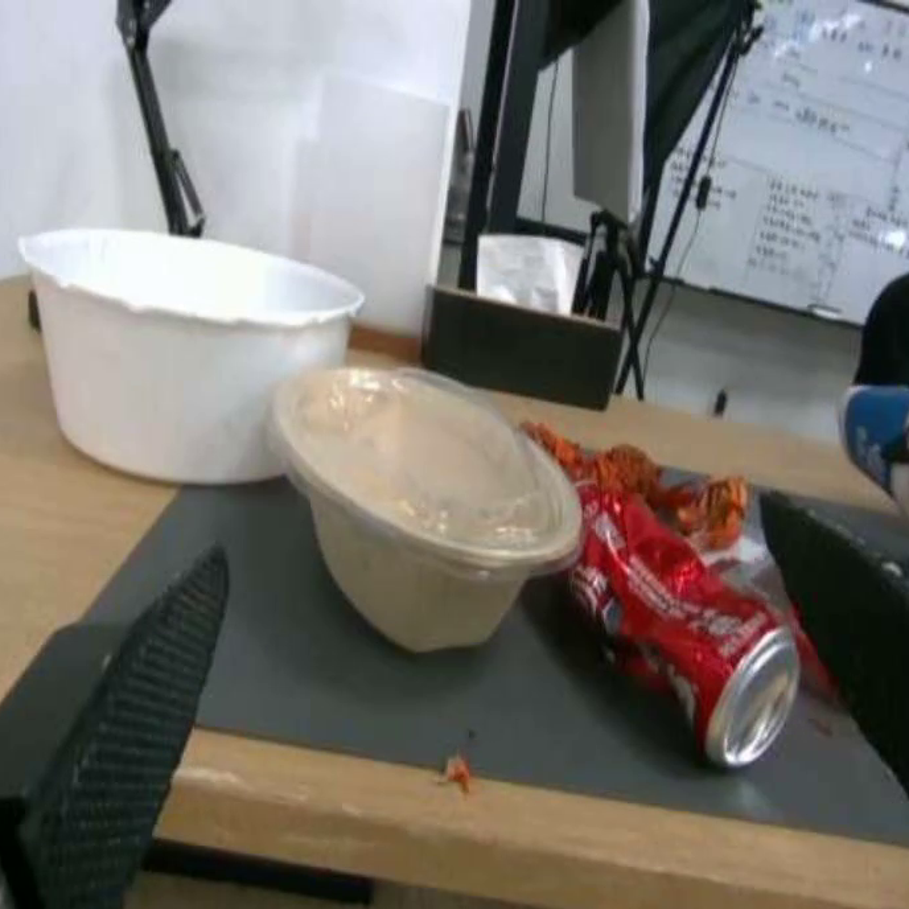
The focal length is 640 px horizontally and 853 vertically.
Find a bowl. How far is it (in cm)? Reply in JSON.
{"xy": [426, 501], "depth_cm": 27.7}
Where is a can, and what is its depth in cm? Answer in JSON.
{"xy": [681, 620], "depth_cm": 29.7}
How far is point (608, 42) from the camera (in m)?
1.32
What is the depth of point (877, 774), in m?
0.31
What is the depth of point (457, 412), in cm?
40.4
